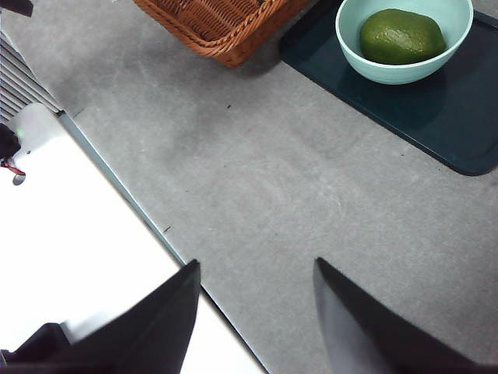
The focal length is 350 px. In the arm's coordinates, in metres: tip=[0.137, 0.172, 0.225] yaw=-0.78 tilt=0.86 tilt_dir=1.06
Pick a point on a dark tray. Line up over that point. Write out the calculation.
Dark tray: pixel (445, 113)
Spot straight below the gripper: (322, 322)
Error right in the picture ≈ 0.131 m
Error up in the picture ≈ 0.186 m
Picture right, in the arm's axes = (cos(yaw), sin(yaw)) = (cos(-0.78), sin(-0.78)) = (0.711, -0.703)
Picture up, in the arm's axes = (-sin(yaw), cos(yaw)) = (0.703, 0.711)
Move = error right * picture right + error up * picture up = 0.131 * (0.711, -0.703) + 0.186 * (0.703, 0.711) = (0.224, 0.040) m
New position = tip + move = (0.137, 0.172) + (0.224, 0.040) = (0.361, 0.212) m
Distance to move = sqrt(0.224^2 + 0.040^2) = 0.228 m
Already lined up (within 0.02 m)? 0.228 >= 0.02, so no
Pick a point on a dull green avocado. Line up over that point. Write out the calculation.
Dull green avocado: pixel (397, 37)
Spot straight below the gripper: (322, 322)
Error right in the picture ≈ 0.092 m
Error up in the picture ≈ 0.241 m
Picture right, in the arm's axes = (cos(yaw), sin(yaw)) = (cos(-0.78), sin(-0.78)) = (0.711, -0.703)
Picture up, in the arm's axes = (-sin(yaw), cos(yaw)) = (0.703, 0.711)
Move = error right * picture right + error up * picture up = 0.092 * (0.711, -0.703) + 0.241 * (0.703, 0.711) = (0.235, 0.107) m
New position = tip + move = (0.137, 0.172) + (0.235, 0.107) = (0.372, 0.279) m
Distance to move = sqrt(0.235^2 + 0.107^2) = 0.258 m
Already lined up (within 0.02 m)? 0.258 >= 0.02, so no
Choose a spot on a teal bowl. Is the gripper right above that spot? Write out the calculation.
Teal bowl: pixel (454, 15)
Spot straight below the gripper: (322, 322)
Error right in the picture ≈ 0.146 m
Error up in the picture ≈ 0.262 m
Picture right, in the arm's axes = (cos(yaw), sin(yaw)) = (cos(-0.78), sin(-0.78)) = (0.711, -0.703)
Picture up, in the arm's axes = (-sin(yaw), cos(yaw)) = (0.703, 0.711)
Move = error right * picture right + error up * picture up = 0.146 * (0.711, -0.703) + 0.262 * (0.703, 0.711) = (0.288, 0.084) m
New position = tip + move = (0.137, 0.172) + (0.288, 0.084) = (0.425, 0.256) m
Distance to move = sqrt(0.288^2 + 0.084^2) = 0.300 m
Lined up (within 0.02 m)? 0.300 >= 0.02, so no
